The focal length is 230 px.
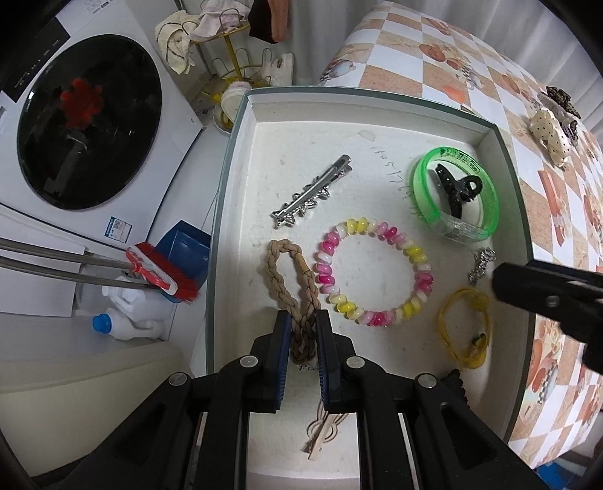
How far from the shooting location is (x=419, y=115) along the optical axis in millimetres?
143

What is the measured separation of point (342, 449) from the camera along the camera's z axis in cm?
12.2

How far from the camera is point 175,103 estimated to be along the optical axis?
59.4 cm

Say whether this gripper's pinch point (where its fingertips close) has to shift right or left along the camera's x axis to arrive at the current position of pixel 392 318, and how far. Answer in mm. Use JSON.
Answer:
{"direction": "right", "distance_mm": 54}

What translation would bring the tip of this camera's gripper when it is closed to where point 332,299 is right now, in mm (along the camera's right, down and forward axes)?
(18, -10, 6)

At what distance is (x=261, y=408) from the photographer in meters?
0.066

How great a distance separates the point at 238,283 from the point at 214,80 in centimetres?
132.4

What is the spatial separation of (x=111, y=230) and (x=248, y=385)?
0.771 meters

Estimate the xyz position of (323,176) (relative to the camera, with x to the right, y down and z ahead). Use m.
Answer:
(0.013, -0.054, 0.150)

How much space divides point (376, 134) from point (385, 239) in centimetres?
8.7

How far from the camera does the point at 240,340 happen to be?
0.451 feet

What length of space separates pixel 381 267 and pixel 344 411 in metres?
0.093

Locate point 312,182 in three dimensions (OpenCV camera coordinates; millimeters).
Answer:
(6, -51, 152)

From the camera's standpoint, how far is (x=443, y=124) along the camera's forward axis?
14.5cm

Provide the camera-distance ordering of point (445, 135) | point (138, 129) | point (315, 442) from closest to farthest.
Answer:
point (315, 442) < point (445, 135) < point (138, 129)

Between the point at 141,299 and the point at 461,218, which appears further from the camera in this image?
the point at 141,299

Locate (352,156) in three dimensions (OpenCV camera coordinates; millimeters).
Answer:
(36, -73, 155)

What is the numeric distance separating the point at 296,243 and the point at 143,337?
0.808 m

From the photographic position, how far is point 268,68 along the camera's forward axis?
0.637m

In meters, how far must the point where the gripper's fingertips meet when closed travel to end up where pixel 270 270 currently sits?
0.035

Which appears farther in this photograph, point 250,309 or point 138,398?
point 138,398

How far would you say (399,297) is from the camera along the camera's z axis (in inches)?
5.35

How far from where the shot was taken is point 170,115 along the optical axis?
60.2 cm

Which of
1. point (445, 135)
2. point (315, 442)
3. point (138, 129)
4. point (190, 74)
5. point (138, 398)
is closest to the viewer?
point (315, 442)

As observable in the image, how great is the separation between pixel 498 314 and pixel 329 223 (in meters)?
0.151

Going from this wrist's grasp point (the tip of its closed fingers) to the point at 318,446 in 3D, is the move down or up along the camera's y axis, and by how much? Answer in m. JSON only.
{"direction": "down", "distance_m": 0.097}

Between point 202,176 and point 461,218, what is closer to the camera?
point 461,218
